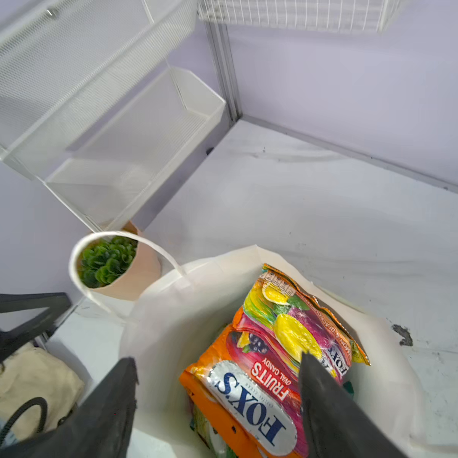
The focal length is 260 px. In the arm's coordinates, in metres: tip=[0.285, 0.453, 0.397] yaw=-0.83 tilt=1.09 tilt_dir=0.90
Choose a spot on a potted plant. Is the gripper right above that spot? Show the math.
Potted plant: at (117, 264)
Where the gripper would land: (270, 395)
Error right in the picture ≈ -0.258 m
Error up in the picture ≈ 0.187 m
Picture right, in the arm's axes = (cos(yaw), sin(yaw)) = (cos(-0.83), sin(-0.83)) = (0.675, -0.738)
Picture up, in the arm's axes = (-sin(yaw), cos(yaw)) = (0.738, 0.675)
Move = error right · picture right + error up · picture up = -0.258 · (0.675, -0.738) + 0.187 · (0.738, 0.675) = (-0.036, 0.317) m
Goal = tip + move = (0.285, 0.453) + (-0.036, 0.317) = (0.249, 0.770) m
Distance to move = √((-0.036)² + 0.317²) = 0.319 m
Lined up (within 0.02 m)? 0.319 ≥ 0.02, so no
